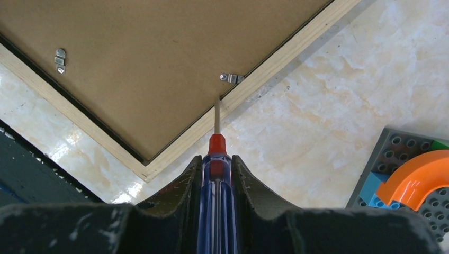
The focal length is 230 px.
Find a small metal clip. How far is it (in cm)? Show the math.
Position in the image: (233, 79)
Edges: (219, 76), (242, 80)
Apparent span = sqrt((242 - 219)^2 + (80 - 76)^2) = 23 px
Real span ≈ 2.1 cm
Depth = focal length * real span / apparent span = 230 * 2.1 / 23 = 21.0 cm
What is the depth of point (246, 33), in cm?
19.8
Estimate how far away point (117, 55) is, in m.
0.20
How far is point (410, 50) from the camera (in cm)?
21.1
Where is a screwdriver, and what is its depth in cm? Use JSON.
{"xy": [217, 225], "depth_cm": 10.3}
